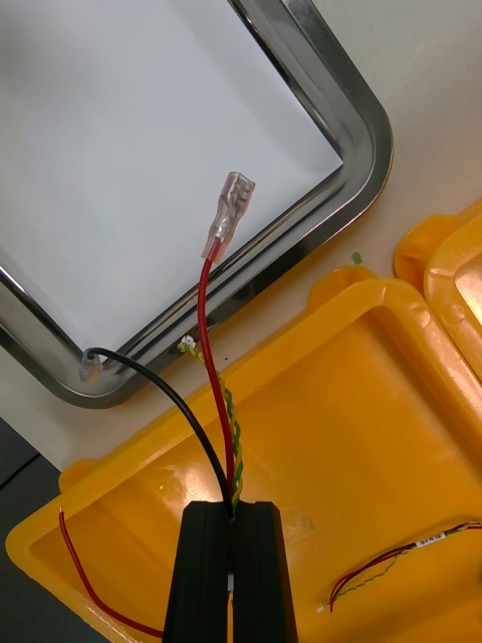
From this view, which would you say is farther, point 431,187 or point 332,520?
point 332,520

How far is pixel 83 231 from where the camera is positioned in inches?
9.92

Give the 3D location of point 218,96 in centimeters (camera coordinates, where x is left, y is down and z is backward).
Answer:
(0.8, -12.8, -22.4)

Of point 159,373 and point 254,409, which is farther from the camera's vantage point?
point 254,409

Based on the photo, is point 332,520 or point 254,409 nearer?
point 254,409

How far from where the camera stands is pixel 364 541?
324mm

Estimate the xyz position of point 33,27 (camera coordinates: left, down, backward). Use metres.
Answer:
(0.110, -0.163, -0.217)

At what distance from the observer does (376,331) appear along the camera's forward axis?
0.864 feet

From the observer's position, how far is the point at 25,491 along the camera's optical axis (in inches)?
22.68

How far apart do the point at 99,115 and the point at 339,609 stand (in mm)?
432

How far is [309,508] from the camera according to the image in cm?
31.6

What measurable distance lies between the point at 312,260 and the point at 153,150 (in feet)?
0.390

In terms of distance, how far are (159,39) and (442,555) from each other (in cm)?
42.4

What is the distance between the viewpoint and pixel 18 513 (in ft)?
1.928

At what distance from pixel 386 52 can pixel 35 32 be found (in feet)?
0.639

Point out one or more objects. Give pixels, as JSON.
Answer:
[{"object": "red cable", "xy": [204, 324]}, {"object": "black cable", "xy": [152, 375]}]

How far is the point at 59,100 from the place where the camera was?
0.228m

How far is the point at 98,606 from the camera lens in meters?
0.271
